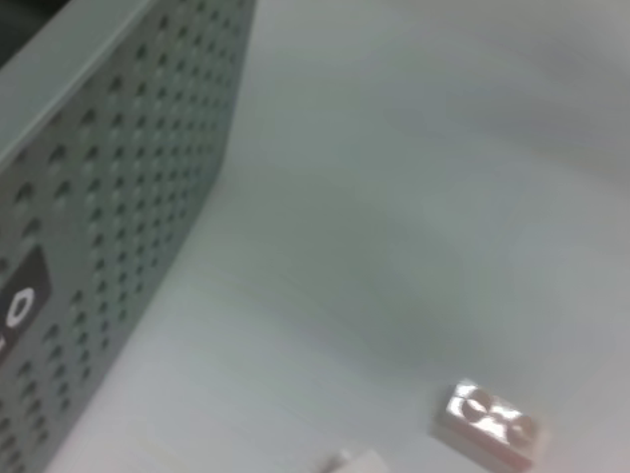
Q1. Work out which of the surface at (206, 437) and the surface at (629, 344) is closer to the camera.
A1. The surface at (206, 437).

Q2. Distance of the surface at (363, 108) from the lens? Roughly is fine. Write numbers in words.
A2. Thirty-five centimetres.

Q3. distance from camera to the surface at (569, 249)? Roughly is fine. Write numbers in words.
A3. Thirty-three centimetres.

